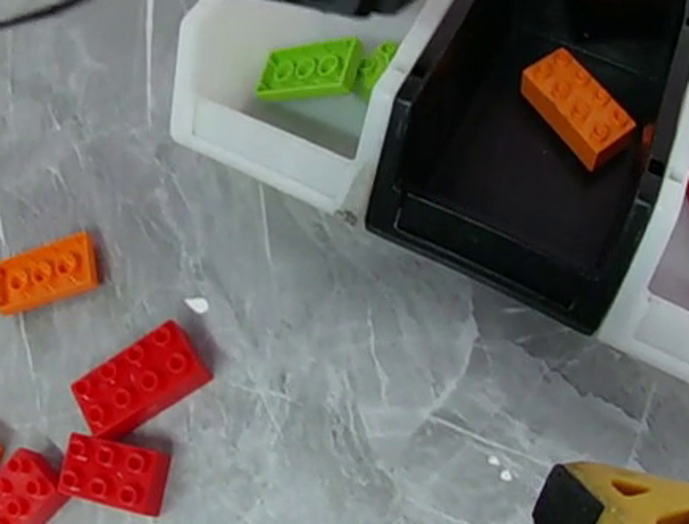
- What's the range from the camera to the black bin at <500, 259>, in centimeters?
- About 28.8 centimeters.
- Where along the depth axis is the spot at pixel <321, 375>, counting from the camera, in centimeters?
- About 31.7 centimeters.
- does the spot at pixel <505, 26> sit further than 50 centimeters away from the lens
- No.
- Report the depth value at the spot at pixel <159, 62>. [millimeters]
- About 413 millimeters.
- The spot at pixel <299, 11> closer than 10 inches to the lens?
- No.
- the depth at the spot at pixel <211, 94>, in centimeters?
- About 34.9 centimeters.
